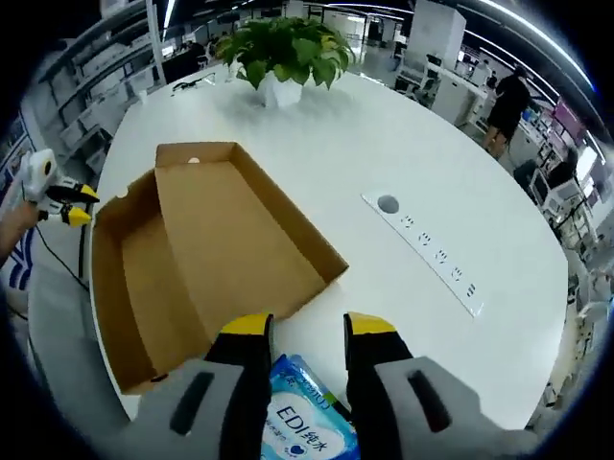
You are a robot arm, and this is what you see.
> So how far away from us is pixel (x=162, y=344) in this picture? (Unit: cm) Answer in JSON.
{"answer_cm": 19}
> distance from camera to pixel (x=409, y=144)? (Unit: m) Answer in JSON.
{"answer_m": 0.44}
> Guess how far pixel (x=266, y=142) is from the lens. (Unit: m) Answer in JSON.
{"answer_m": 0.42}
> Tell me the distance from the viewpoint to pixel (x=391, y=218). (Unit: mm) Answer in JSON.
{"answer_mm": 314}
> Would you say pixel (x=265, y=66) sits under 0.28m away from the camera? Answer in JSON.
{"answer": false}
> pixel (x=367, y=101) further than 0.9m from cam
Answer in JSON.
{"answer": false}
